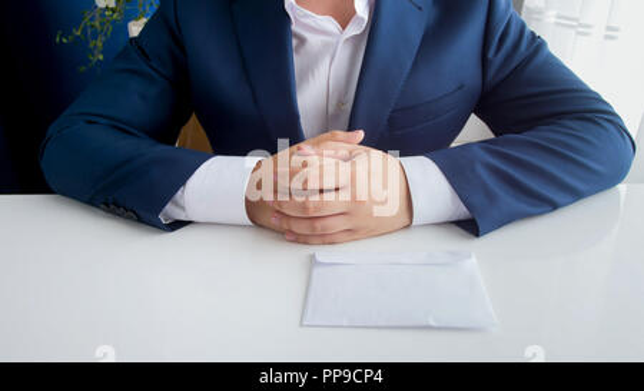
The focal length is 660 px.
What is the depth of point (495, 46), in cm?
90.2
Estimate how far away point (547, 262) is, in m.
0.64
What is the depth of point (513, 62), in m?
0.90
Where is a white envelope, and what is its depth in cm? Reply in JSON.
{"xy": [397, 291], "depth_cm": 60.7}
